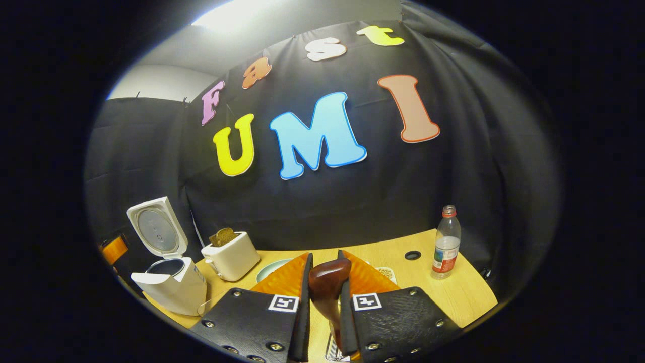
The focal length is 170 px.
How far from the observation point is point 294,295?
2.93 inches

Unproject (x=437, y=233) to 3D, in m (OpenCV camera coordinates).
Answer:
(0.256, 0.124, 0.279)

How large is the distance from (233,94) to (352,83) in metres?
0.650

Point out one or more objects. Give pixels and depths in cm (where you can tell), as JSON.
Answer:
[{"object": "wooden table", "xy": [453, 295]}, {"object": "wooden spoon", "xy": [328, 288], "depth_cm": 8.7}, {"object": "toaster", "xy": [231, 260], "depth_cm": 45.4}, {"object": "chopstick holder", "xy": [332, 353]}, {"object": "water bottle", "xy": [446, 242]}]

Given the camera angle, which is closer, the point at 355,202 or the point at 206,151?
the point at 355,202

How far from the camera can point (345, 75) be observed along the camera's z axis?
48.7cm

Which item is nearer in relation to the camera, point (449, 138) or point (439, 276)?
point (439, 276)

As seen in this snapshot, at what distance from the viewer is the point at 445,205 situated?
472 mm

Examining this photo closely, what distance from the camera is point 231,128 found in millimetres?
685

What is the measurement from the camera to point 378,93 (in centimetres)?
46.1

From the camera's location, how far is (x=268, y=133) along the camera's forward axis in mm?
629

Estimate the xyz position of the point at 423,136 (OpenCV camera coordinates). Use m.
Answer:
(0.335, -0.183, 0.442)

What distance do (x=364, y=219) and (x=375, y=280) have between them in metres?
0.495

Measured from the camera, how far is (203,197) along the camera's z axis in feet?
2.623

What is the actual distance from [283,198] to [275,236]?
0.226 metres

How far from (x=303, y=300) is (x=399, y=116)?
576 mm

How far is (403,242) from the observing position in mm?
510

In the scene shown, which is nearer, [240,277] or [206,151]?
[240,277]
